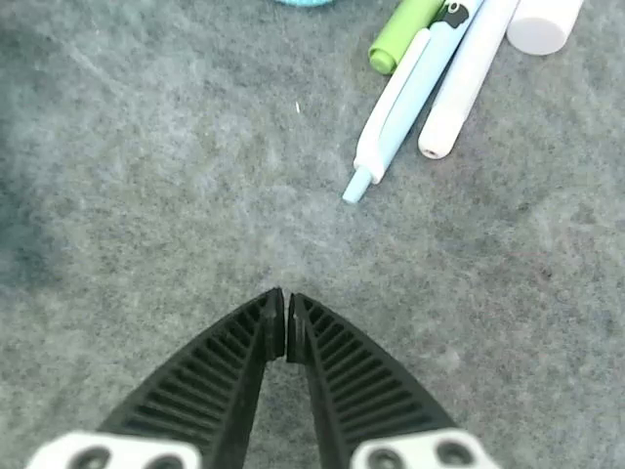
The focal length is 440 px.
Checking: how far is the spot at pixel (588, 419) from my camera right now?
The spot at pixel (588, 419) appears at a camera distance of 15.1 cm.
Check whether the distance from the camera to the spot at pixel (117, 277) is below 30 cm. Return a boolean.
true
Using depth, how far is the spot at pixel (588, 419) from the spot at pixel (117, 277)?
Between the spot at pixel (588, 419) and the spot at pixel (117, 277), the distance is 16.1 cm.
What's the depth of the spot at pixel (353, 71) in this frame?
In this image, the depth of the spot at pixel (353, 71) is roughly 14.6 cm.
